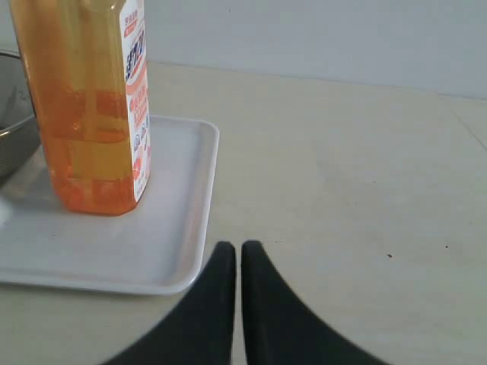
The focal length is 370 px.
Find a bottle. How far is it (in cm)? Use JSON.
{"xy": [81, 47], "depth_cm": 25.9}
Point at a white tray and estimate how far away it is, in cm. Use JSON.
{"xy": [144, 251], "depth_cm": 32.9}
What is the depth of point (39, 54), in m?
0.261
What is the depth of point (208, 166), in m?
0.430
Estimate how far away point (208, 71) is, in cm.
65.9
